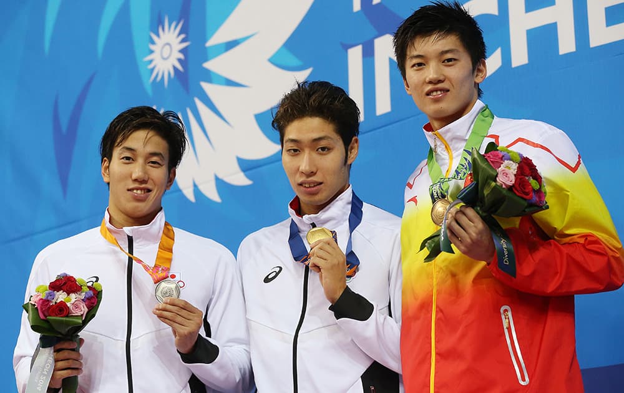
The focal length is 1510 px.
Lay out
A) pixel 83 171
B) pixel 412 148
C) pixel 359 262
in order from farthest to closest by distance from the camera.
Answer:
pixel 83 171 > pixel 412 148 > pixel 359 262

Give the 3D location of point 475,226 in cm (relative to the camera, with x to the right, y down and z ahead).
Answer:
(38, 7, 353)

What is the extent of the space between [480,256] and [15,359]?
6.49 feet

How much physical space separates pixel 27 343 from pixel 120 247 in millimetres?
442

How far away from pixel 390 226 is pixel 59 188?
15.1ft

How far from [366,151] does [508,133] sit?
2158 millimetres

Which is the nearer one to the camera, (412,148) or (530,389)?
(530,389)

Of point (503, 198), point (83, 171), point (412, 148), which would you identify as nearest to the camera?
point (503, 198)

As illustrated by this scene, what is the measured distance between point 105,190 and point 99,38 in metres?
1.07

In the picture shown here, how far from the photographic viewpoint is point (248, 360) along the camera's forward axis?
4969 mm

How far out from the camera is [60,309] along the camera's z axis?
174 inches

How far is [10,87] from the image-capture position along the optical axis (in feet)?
33.0

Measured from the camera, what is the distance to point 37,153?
952 cm

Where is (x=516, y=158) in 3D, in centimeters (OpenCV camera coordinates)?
(48, -9, 350)

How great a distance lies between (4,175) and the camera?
32.4ft

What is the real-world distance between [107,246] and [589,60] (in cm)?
173

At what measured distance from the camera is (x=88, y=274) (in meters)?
5.02

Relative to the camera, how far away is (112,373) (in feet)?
15.6

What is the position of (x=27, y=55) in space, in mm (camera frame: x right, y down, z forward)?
(-1869, -925, 9922)

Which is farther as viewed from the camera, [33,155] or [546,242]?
[33,155]

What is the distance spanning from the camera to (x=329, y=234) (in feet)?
14.9

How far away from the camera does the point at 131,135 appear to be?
5297mm

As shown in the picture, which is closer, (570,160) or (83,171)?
(570,160)
